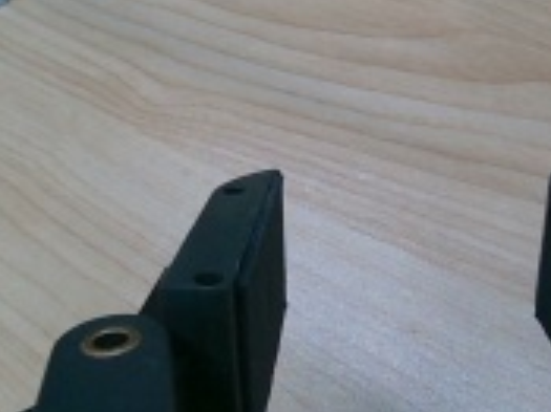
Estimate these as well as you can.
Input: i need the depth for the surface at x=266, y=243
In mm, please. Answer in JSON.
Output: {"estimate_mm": 89}
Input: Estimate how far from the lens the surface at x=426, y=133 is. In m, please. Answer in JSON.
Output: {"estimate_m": 0.177}
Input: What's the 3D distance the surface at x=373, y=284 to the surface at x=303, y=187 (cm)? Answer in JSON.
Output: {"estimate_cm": 3.3}
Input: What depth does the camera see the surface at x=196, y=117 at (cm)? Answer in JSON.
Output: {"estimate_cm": 19.0}
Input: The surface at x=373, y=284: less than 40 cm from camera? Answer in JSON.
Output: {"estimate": true}
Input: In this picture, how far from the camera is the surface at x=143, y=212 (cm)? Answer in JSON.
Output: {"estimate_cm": 17.0}
